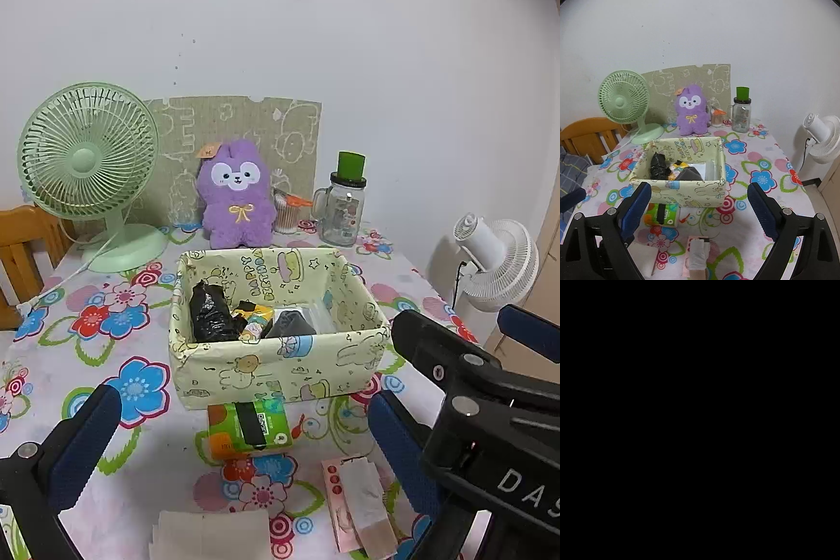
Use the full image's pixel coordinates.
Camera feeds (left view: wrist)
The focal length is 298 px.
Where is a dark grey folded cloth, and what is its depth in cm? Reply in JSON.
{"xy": [288, 325], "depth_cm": 28.6}
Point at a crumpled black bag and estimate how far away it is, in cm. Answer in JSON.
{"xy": [210, 312], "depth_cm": 30.8}
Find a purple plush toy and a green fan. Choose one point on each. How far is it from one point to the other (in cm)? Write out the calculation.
Purple plush toy: at (237, 202), depth ≈ 51.1 cm
Green fan: at (89, 159), depth ≈ 32.7 cm
Offset in the image plane ≈ 19.7 cm
Depth offset = 51.1 - 32.7 = 18.4 cm
Total distance = sqrt(offset in the image plane^2 + depth offset^2) = sqrt(19.7^2 + 18.4^2) = 27.0 cm
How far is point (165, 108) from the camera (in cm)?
48.6
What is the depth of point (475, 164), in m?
0.61
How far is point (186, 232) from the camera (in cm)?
61.2
